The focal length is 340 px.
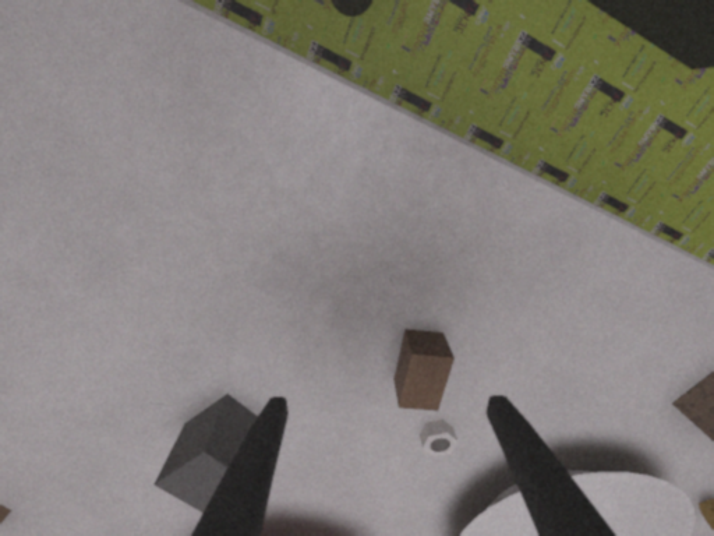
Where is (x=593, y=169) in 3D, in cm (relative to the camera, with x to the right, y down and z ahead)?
(55.4, -23.0, 79.7)

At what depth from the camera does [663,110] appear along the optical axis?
74.8 cm

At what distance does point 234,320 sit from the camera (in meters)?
0.178

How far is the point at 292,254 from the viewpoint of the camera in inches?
6.42

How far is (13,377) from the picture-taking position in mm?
189

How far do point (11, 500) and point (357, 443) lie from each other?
9.56 inches

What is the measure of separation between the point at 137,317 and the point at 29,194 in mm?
70

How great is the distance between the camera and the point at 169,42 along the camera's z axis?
4.94 inches

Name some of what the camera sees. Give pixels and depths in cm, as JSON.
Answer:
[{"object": "plate", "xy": [612, 497], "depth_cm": 24.8}, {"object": "block", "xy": [423, 370], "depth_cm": 16.9}, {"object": "nut", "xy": [438, 432], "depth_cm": 20.6}]

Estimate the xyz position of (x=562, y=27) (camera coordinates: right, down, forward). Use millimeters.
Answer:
(408, -478, 676)

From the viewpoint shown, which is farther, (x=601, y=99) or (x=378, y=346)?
(x=601, y=99)

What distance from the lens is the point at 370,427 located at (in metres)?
0.215

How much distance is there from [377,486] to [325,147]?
9.00 inches

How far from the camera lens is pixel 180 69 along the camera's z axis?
0.129 meters

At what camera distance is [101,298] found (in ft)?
0.557

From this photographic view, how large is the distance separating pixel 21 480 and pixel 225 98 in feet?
0.933

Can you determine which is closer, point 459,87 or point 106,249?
point 106,249

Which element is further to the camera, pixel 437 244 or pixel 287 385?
pixel 287 385
